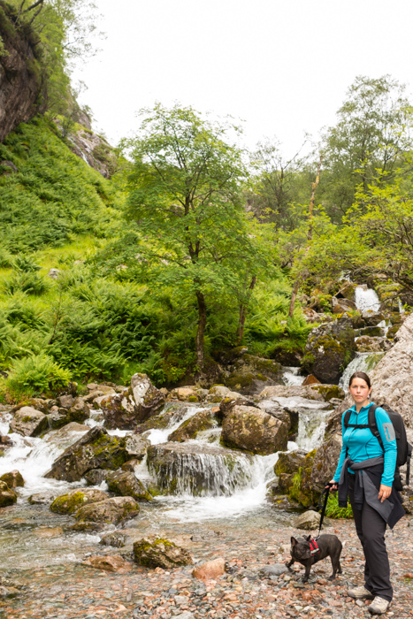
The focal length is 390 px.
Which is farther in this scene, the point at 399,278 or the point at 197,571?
the point at 399,278

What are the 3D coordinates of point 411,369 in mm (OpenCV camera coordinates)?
(3629, 1056, 6816)

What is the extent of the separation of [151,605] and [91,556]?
165 cm

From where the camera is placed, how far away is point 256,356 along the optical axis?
1606cm

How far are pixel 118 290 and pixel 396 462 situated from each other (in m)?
16.5

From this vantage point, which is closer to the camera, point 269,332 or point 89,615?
point 89,615

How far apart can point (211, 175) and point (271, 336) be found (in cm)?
772

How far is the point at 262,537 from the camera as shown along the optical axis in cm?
541

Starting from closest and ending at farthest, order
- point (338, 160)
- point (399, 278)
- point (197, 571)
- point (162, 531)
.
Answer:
1. point (197, 571)
2. point (162, 531)
3. point (399, 278)
4. point (338, 160)

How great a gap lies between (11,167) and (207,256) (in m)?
20.6

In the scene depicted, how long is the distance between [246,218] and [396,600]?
1301 cm

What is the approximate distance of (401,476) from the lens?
235 inches

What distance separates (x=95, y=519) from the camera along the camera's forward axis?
237 inches

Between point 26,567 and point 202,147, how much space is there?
12662 mm

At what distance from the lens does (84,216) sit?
27.8 meters

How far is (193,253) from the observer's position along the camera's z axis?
14.5 m

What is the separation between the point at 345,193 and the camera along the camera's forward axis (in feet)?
102

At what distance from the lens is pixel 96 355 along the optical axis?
1519cm

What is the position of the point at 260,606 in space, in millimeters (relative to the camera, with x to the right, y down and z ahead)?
(469, 2582, 3354)

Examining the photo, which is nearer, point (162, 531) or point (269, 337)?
point (162, 531)

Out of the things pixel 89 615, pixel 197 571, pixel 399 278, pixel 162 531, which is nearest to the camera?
pixel 89 615

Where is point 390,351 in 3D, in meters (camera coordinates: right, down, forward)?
(3.63, 0.83, 7.59)

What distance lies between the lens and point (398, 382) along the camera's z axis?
673 cm
